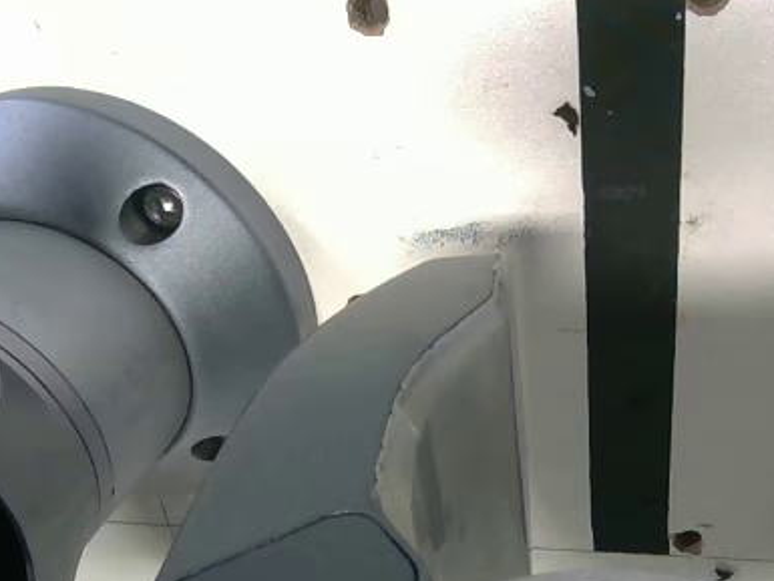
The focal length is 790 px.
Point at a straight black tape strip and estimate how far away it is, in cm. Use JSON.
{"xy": [630, 236], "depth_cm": 16.8}
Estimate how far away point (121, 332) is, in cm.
15.6
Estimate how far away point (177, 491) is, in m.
0.224
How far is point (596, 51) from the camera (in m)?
0.150
